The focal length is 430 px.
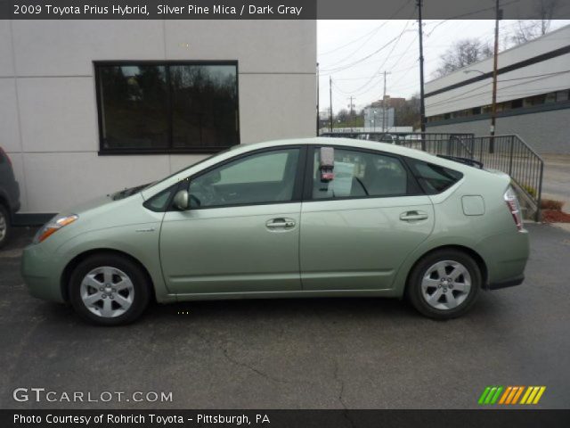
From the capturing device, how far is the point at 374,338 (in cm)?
358

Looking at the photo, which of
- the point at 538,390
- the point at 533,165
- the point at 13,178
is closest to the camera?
the point at 538,390

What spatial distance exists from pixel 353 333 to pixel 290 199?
1.27m

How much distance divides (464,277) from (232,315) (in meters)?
2.15

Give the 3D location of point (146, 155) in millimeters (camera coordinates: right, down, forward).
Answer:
(-2514, -1059, 7758)

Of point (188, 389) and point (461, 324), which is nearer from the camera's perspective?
point (188, 389)

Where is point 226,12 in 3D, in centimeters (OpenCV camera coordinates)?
(-102, -350, 745)

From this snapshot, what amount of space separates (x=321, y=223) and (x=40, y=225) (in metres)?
6.23

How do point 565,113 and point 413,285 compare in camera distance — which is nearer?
point 413,285

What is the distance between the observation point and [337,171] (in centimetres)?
385

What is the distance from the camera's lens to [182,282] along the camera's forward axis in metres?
3.71

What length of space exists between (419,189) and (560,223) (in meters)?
5.97

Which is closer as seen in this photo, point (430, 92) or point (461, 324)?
point (461, 324)

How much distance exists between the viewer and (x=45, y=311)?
4148mm

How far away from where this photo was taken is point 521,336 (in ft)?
11.9

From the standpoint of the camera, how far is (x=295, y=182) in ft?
12.4

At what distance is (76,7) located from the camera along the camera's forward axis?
7.38m

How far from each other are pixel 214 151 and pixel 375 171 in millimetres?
4570

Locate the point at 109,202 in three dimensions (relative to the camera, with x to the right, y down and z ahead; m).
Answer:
(-1.59, -0.10, 3.86)

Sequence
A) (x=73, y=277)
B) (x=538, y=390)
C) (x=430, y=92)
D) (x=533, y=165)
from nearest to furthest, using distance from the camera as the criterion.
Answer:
(x=538, y=390) < (x=73, y=277) < (x=533, y=165) < (x=430, y=92)

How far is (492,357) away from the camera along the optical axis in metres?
3.29

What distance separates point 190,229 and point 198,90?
15.9ft

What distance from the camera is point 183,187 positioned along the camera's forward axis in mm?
3758
